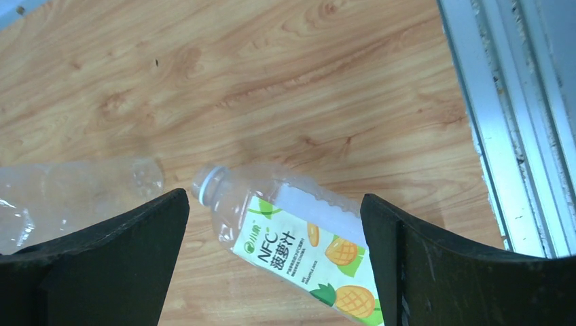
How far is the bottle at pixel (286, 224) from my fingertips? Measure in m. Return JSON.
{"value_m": 0.072}

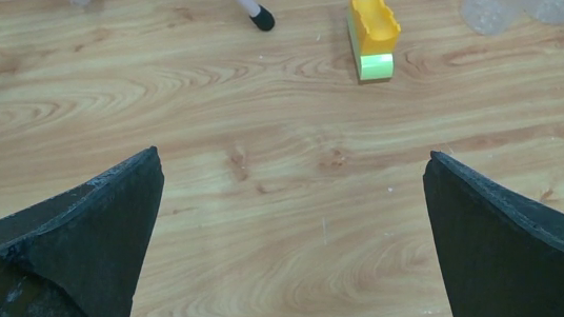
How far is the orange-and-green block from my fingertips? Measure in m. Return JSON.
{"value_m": 0.304}

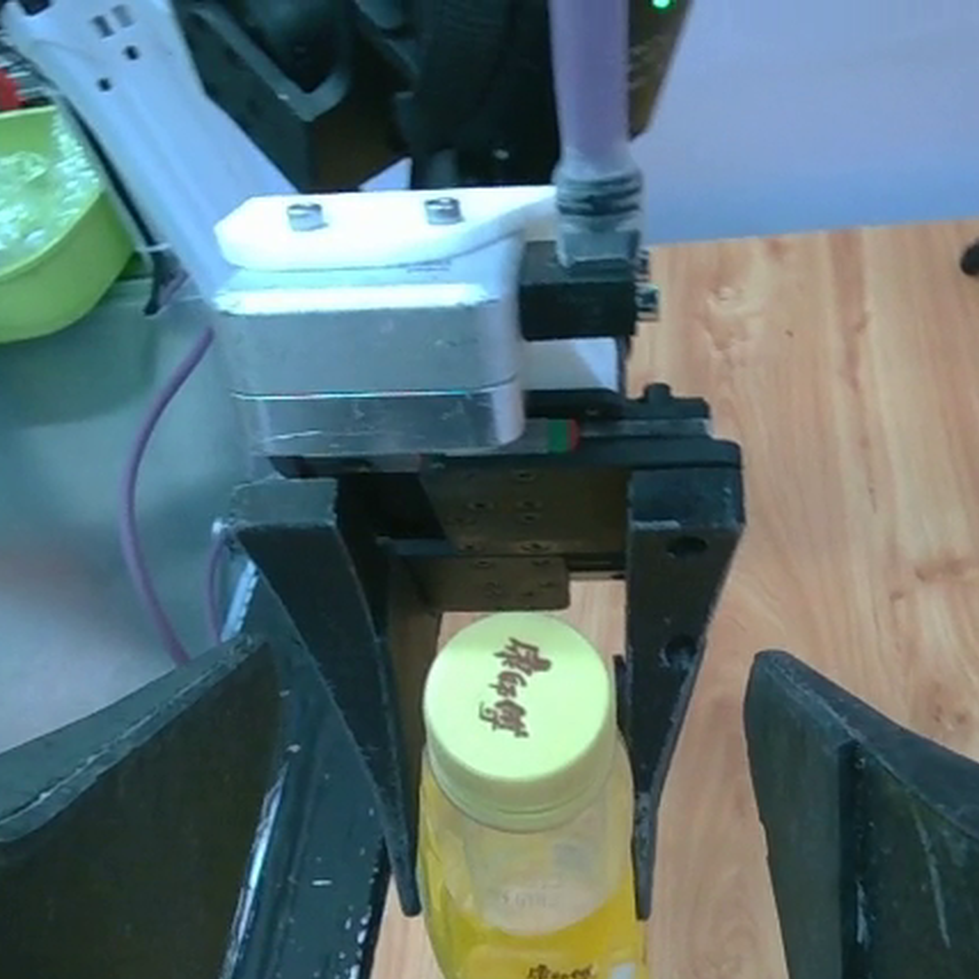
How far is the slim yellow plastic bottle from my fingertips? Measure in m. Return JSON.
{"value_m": 0.017}

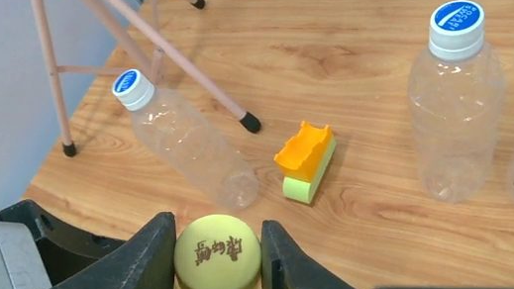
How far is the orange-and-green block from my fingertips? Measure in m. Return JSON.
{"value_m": 0.306}

